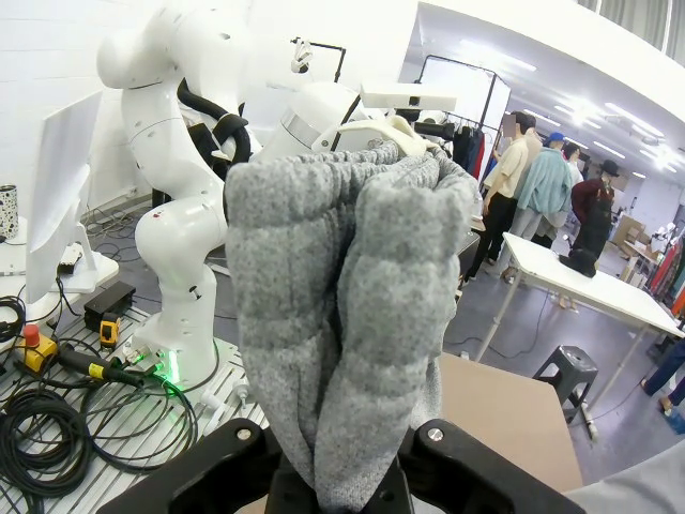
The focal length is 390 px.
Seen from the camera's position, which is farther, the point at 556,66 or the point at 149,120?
the point at 556,66

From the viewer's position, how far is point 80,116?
0.681 m

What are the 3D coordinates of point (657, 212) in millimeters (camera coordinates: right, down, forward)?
(5215, -904, 4867)

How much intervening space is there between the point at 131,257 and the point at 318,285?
292.2 centimetres

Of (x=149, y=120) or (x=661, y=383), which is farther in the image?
(x=661, y=383)

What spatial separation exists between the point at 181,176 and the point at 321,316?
2.186 ft

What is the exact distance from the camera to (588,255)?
5.906 feet

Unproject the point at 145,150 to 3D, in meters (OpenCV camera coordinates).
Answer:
(-0.351, -0.207, 0.605)

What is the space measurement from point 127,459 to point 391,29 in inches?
151.09

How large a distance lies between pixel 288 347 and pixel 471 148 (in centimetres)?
383.7

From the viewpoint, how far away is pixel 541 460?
1.968 feet

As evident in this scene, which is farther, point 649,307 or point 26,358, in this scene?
point 649,307

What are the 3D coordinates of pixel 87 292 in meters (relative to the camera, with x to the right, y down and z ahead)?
(-0.618, 0.062, 0.795)

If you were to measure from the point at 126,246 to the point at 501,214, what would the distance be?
3381 mm

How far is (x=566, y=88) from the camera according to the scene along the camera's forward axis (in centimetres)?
417.8

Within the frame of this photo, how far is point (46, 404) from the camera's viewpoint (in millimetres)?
531

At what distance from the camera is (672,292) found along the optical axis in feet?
11.053

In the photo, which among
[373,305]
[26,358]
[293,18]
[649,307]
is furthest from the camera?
[293,18]

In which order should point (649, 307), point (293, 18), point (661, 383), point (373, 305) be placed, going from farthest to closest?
1. point (293, 18)
2. point (661, 383)
3. point (649, 307)
4. point (373, 305)

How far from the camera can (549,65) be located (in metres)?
3.620

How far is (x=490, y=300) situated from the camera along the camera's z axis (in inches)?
132.60

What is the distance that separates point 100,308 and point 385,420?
899 millimetres

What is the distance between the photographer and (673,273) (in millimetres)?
3332
